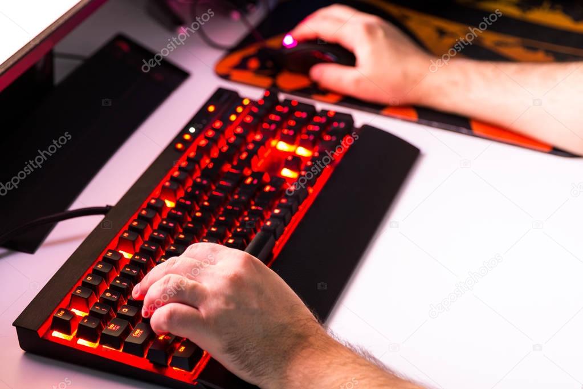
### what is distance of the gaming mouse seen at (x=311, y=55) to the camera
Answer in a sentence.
Along the camera's viewing axis, the gaming mouse seen at (x=311, y=55) is 141 centimeters out.

